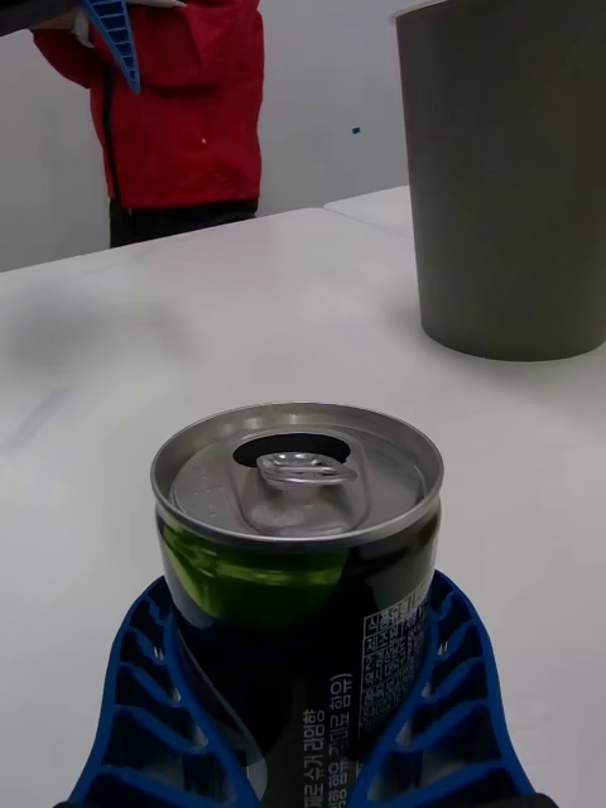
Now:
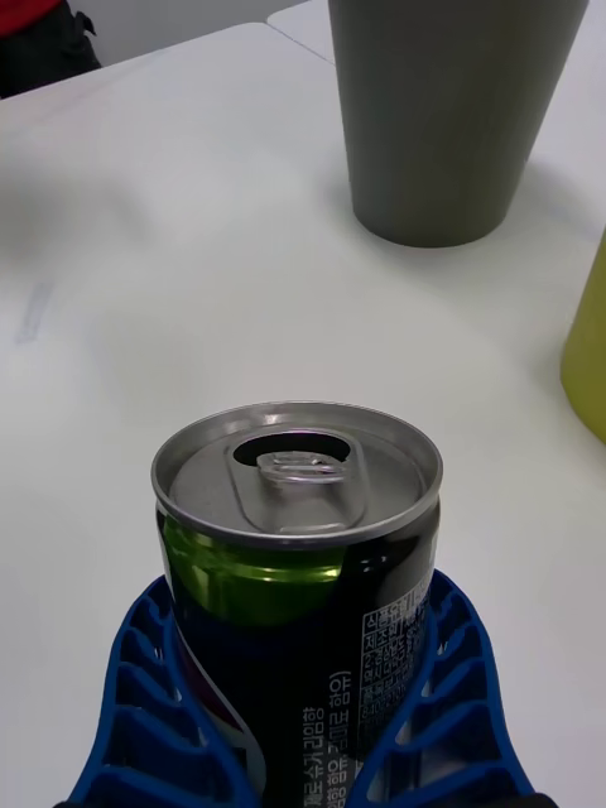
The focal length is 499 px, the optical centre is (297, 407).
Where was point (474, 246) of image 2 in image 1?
[577, 361]
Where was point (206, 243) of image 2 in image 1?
[251, 356]
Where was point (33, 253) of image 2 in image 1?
[56, 362]
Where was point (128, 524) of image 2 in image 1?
[74, 713]
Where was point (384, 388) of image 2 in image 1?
[497, 515]
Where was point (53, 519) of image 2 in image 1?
out of view
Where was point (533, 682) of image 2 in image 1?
out of view
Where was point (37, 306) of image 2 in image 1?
[42, 409]
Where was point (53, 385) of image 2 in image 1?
[30, 494]
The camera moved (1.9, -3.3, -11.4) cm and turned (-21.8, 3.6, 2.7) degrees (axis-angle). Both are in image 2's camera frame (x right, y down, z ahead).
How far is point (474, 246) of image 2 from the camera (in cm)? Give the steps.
Match in image 1: (577, 361)
Lens distortion: small
With the camera's turn undone = (577, 361) rotated by (21.8, -3.6, -2.7) degrees = (560, 143)
Parallax in y = 143 − 246 = -103 px
Pixels from centre = 143 − 407 = -264 px
Depth = (focal length × move down − pixels from centre × move ahead) ÷ parallax = (499 × (-3.3) − (-264) × (-11.4)) ÷ (-103) = (-1646.7 − 3009.6) ÷ (-103) = -4656.3 ÷ (-103) = 45.2 cm
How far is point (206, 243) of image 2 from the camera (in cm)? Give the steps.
Match in image 1: (251, 356)
Lens distortion: small
With the camera's turn undone = (251, 356) rotated by (21.8, -3.6, -2.7) degrees = (204, 148)
Parallax in y = 148 − 243 = -95 px
Pixels from centre = 148 − 407 = -259 px
Depth = (focal length × move down − pixels from centre × move ahead) ÷ parallax = (499 × (-3.3) − (-259) × (-11.4)) ÷ (-95) = (-1646.7 − 2952.6) ÷ (-95) = -4599.3 ÷ (-95) = 48.4 cm
